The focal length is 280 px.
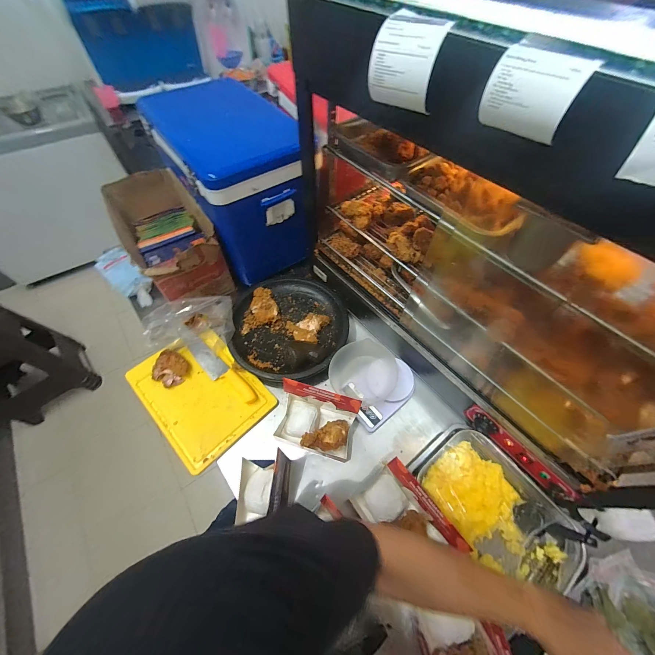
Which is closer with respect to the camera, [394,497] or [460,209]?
[460,209]

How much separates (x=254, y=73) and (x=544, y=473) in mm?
2276

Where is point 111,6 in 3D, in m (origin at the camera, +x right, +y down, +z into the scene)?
(-1.034, -1.541, 1.323)

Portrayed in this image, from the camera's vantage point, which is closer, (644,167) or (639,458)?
(644,167)

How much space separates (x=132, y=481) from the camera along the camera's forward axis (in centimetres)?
159.9

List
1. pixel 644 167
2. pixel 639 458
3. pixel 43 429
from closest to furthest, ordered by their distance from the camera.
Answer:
pixel 644 167
pixel 639 458
pixel 43 429

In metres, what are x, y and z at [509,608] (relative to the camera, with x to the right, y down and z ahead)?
(0.215, 0.332, 0.326)

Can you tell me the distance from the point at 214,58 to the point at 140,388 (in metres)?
2.078

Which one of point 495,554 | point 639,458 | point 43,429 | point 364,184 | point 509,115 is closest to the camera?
point 509,115

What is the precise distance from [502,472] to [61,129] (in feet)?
8.550

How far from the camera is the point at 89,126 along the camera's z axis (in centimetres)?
165.4

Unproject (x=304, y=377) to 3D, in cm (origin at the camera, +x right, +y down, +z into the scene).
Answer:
(-6.0, 13.4, 73.8)

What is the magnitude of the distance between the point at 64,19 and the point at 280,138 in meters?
2.026

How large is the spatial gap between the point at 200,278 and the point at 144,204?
353 mm

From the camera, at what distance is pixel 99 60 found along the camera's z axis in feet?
4.816

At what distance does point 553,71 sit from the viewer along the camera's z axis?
0.811 ft

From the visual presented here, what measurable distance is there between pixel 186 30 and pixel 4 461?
2.283 meters

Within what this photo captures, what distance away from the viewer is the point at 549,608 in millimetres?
338

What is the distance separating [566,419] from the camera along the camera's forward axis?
55.5cm

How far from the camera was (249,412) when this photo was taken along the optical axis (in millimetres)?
693

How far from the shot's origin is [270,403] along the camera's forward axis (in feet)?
2.327

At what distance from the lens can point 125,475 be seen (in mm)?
1574

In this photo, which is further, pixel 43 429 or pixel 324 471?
pixel 43 429
